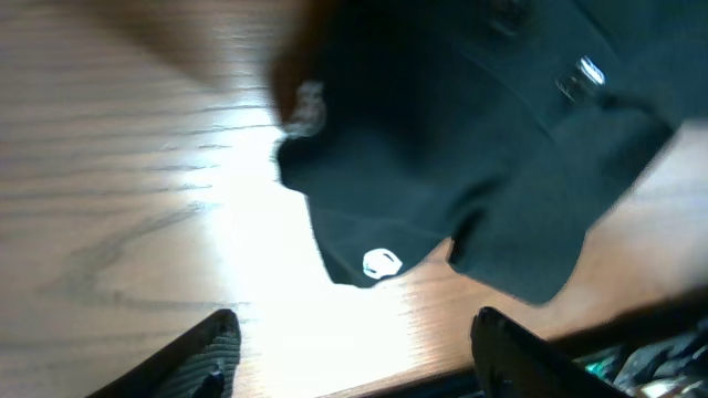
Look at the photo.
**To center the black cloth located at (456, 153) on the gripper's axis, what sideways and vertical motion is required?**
Right: 32 mm, up: 36 mm

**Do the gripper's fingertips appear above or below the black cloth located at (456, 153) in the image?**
Below

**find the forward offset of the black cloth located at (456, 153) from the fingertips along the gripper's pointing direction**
About 36 mm

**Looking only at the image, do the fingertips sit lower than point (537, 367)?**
No

